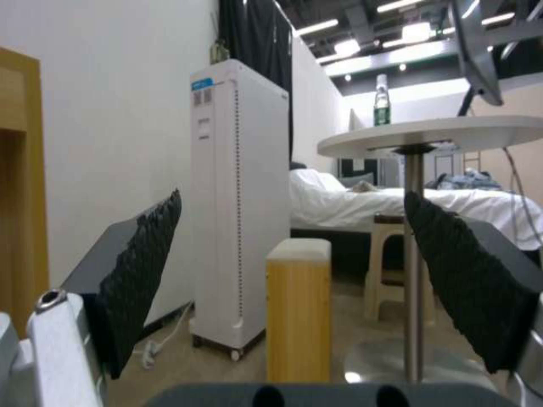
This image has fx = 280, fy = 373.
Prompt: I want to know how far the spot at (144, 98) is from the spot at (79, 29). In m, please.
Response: 0.4 m

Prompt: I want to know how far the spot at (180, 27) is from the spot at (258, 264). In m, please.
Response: 1.2 m

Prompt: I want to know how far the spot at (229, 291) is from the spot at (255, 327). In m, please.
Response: 0.2 m

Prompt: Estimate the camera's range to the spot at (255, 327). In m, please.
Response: 1.3 m

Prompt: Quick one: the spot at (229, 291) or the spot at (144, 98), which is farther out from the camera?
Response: the spot at (144, 98)

